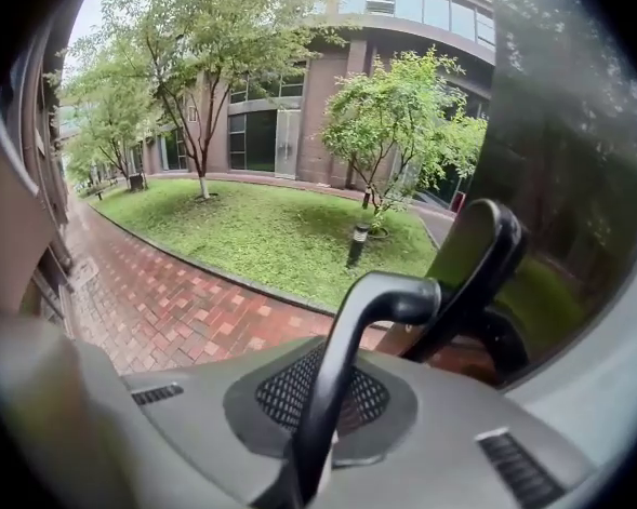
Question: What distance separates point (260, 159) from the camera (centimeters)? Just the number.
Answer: 596.7

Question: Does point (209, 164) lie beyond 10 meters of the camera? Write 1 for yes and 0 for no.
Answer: 0

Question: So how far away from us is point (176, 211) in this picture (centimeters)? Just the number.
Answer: 279.9

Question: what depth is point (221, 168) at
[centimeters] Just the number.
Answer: 639.2

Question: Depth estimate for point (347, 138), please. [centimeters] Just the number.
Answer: 169.9

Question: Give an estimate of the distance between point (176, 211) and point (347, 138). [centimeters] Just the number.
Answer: 358.7

